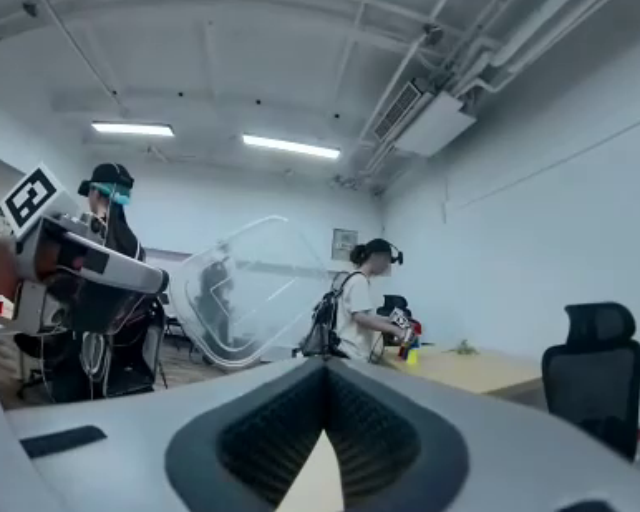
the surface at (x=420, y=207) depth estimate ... 314.6cm
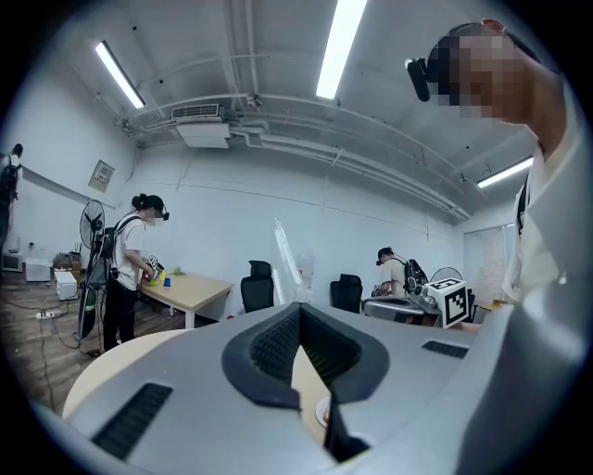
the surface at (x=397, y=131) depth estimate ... 141.2cm
